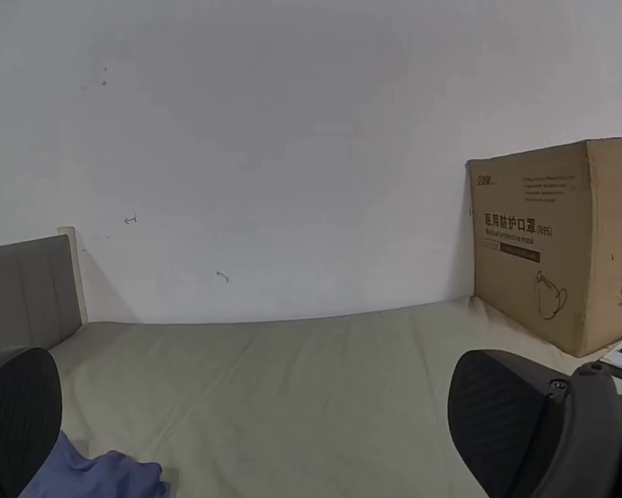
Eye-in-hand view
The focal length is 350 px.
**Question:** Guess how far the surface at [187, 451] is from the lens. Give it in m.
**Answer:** 0.536 m

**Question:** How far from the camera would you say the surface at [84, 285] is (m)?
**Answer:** 1.191 m

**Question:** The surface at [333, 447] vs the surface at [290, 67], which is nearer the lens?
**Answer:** the surface at [333, 447]

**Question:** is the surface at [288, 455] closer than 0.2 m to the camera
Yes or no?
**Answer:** no

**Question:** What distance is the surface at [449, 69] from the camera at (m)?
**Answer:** 1.139 m

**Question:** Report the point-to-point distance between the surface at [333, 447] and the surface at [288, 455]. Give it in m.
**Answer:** 0.077 m

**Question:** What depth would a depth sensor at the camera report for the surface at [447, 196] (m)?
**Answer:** 1.216 m

